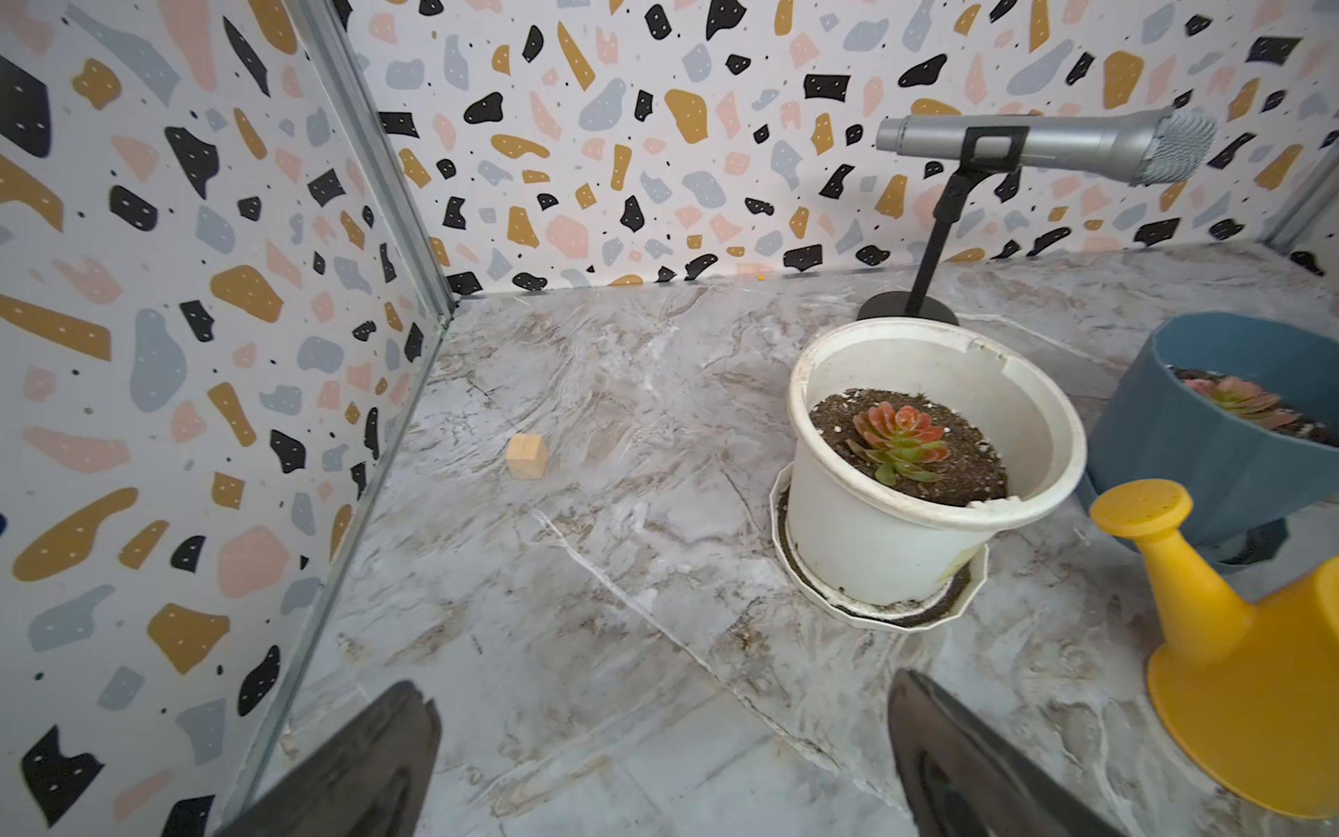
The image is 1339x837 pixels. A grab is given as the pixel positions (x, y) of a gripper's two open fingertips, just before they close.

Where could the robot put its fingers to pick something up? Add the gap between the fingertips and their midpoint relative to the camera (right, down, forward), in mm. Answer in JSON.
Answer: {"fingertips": [[504, 463], [557, 461]], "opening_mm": 51, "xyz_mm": [-126, 23, 447]}

